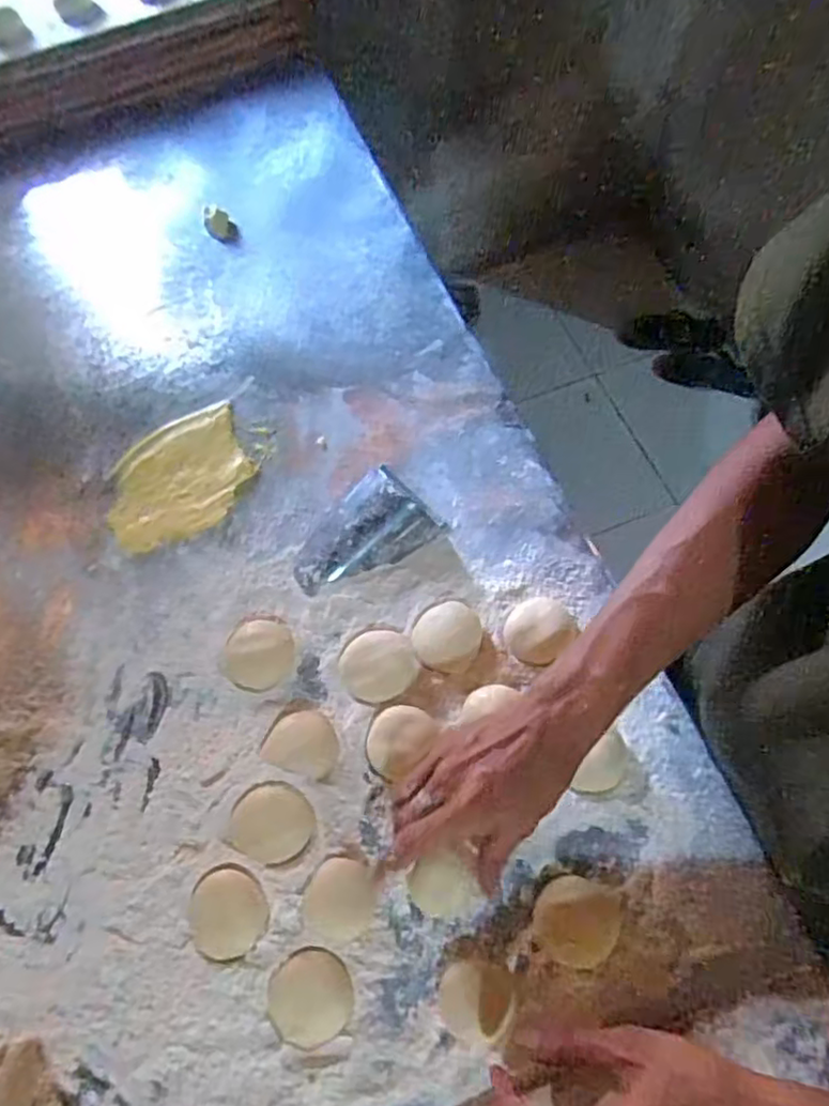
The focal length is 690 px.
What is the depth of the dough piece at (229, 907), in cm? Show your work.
Opposite edges: (229, 863), (229, 963)
Physical size ≈ 6.7 cm
Size in pixels = 963 − 863 = 100 px
Distance from the camera = focal length × physical size ÷ size in pixels = 690 × 6.7 ÷ 100 = 46.2 cm
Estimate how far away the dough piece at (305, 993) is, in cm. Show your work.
Opposite edges: (310, 947), (310, 1051)
Physical size ≈ 6.6 cm
Size in pixels = 1051 − 947 = 104 px
Distance from the camera = focal length × physical size ÷ size in pixels = 690 × 6.6 ÷ 104 = 43.8 cm
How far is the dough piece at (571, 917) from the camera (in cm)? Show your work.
Opposite edges: (576, 875), (576, 971)
Physical size ≈ 6.4 cm
Size in pixels = 971 − 875 = 96 px
Distance from the camera = focal length × physical size ÷ size in pixels = 690 × 6.4 ÷ 96 = 46.0 cm
